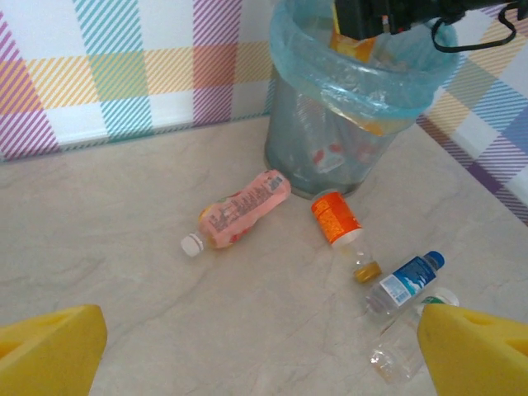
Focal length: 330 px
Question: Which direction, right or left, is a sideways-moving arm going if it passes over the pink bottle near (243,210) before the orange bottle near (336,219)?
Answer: right

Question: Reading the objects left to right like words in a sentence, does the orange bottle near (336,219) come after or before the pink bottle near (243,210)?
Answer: after

